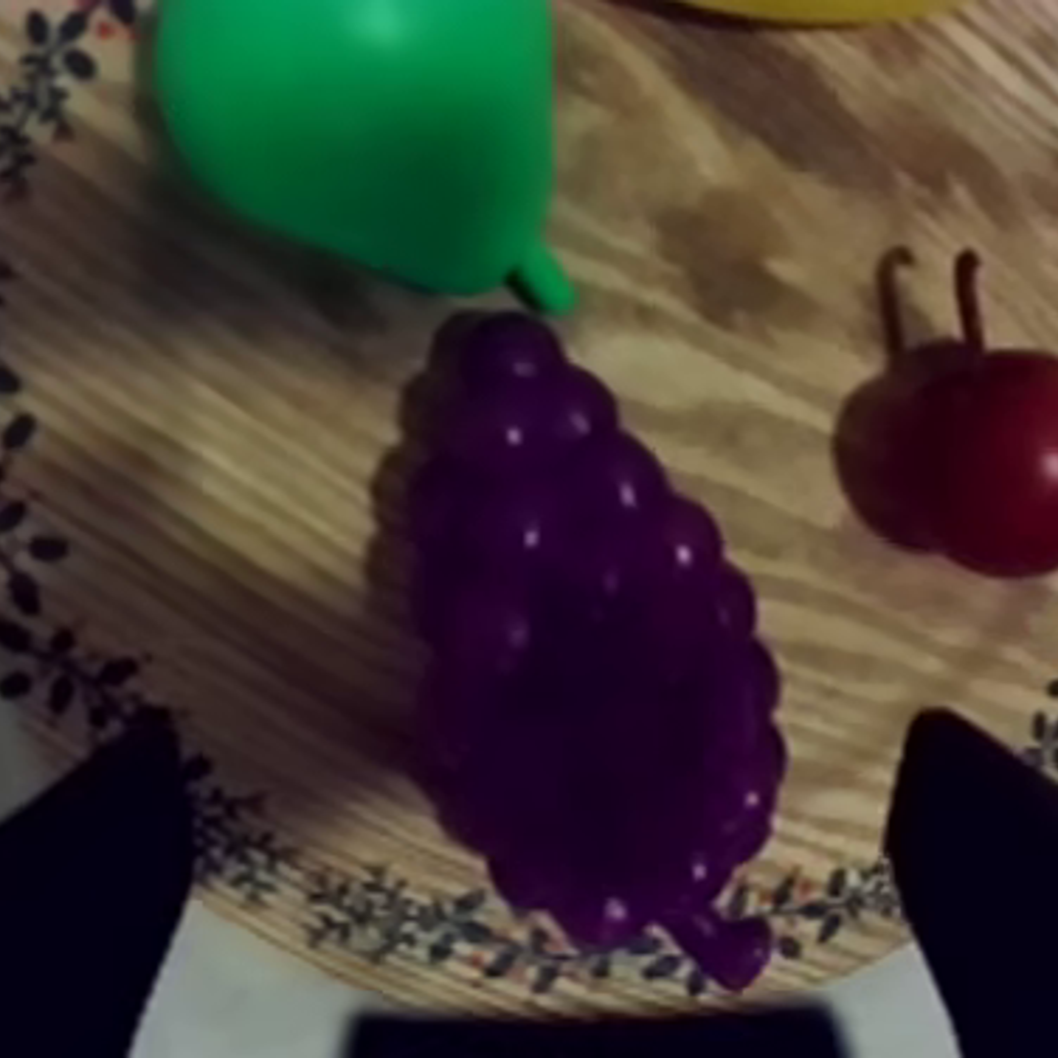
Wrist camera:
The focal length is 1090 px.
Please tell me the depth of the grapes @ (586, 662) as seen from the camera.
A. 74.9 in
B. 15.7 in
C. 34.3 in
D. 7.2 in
D
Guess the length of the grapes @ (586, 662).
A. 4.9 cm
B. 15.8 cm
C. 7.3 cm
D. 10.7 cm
D
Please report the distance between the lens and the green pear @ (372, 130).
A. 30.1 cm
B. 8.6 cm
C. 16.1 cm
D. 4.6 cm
C
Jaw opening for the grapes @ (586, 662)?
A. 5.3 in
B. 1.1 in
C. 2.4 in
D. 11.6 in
C
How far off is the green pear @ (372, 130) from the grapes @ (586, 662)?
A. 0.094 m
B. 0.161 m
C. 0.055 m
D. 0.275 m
A
